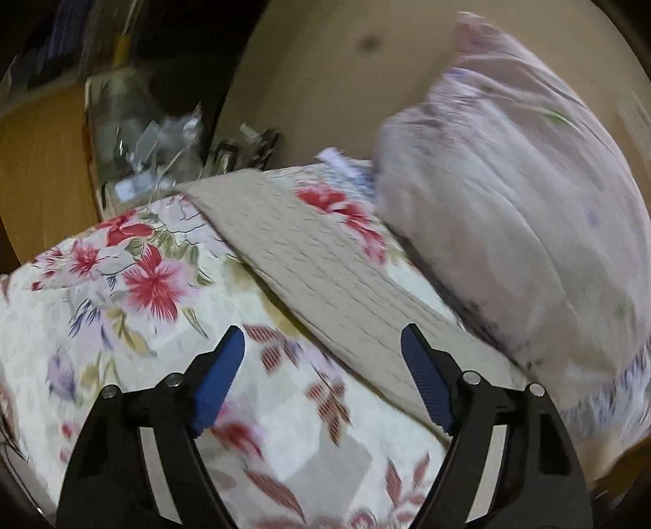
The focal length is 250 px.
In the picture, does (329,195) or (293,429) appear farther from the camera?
(329,195)

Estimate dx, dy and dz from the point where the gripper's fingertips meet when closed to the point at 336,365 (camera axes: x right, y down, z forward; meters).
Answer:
(0.011, 0.036, 0.044)

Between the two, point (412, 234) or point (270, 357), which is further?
point (412, 234)

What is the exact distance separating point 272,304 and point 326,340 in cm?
4.7

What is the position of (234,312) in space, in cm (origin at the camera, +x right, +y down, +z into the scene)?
(-5.9, 2.9, 15.8)

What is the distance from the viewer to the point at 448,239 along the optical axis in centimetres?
24.2

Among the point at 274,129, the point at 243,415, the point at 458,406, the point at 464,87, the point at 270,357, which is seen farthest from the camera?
the point at 274,129

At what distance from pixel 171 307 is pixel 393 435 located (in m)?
0.18

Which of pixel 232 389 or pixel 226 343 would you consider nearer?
pixel 226 343

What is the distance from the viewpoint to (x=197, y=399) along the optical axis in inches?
2.47

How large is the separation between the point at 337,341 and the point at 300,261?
0.226 feet

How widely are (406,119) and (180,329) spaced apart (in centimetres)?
31.7

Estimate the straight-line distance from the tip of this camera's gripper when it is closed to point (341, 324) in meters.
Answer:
0.06

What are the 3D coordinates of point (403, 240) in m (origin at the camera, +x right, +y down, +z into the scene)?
(0.095, -0.034, 0.278)

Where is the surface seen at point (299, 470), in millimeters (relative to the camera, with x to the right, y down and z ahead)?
(-14, 123, 116)

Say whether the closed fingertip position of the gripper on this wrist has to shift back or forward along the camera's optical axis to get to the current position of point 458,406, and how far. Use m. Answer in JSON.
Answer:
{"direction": "back", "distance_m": 0.070}

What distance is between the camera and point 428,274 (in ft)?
0.91

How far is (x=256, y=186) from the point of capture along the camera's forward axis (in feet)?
0.74

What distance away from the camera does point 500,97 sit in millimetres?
179

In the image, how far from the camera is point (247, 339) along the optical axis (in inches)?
6.04

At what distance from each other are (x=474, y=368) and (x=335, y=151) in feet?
1.12

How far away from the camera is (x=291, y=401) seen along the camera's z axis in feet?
0.47

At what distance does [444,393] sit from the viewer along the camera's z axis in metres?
0.07

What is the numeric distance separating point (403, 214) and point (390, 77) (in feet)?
1.04

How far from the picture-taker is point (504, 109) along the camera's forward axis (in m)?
0.18

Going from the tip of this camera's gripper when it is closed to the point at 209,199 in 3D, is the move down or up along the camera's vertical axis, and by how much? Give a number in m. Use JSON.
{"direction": "up", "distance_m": 0.094}

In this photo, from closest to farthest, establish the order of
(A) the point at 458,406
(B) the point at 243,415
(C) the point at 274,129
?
1. (A) the point at 458,406
2. (B) the point at 243,415
3. (C) the point at 274,129
